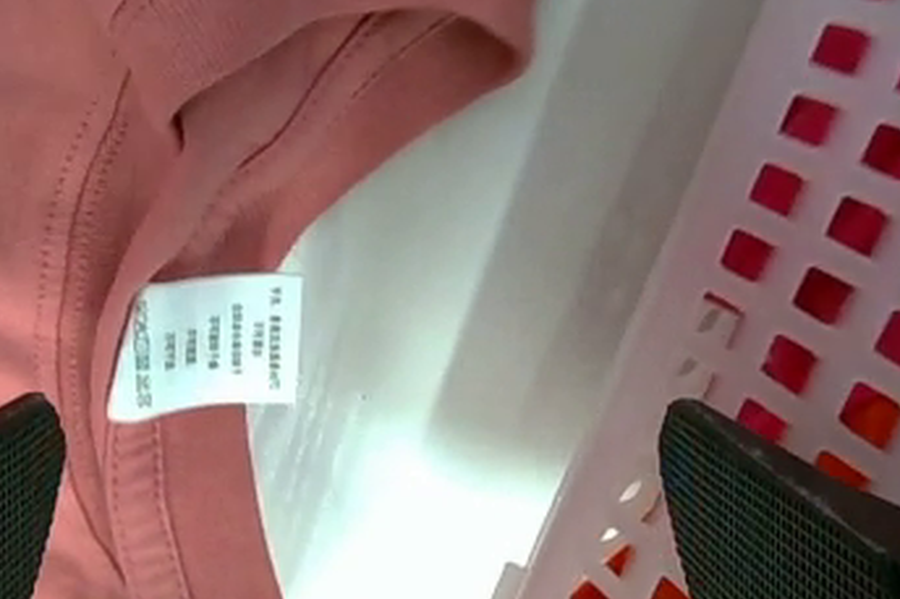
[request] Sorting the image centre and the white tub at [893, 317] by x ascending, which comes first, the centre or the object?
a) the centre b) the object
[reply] a) the centre
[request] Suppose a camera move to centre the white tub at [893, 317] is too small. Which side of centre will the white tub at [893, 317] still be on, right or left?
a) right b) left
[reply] a) right
